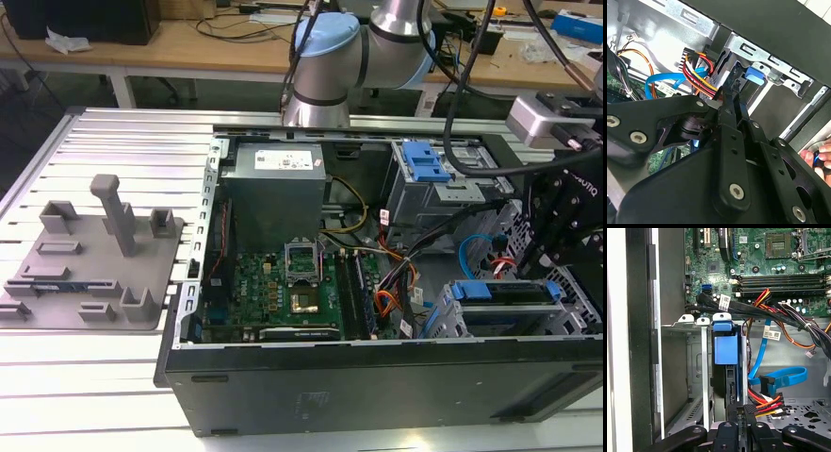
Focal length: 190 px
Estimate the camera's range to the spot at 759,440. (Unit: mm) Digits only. 93
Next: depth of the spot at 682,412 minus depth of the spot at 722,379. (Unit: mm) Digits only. 79
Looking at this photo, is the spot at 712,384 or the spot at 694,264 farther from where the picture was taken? spot at 694,264
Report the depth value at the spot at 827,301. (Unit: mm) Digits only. 292
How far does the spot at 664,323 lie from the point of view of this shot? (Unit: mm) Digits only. 212
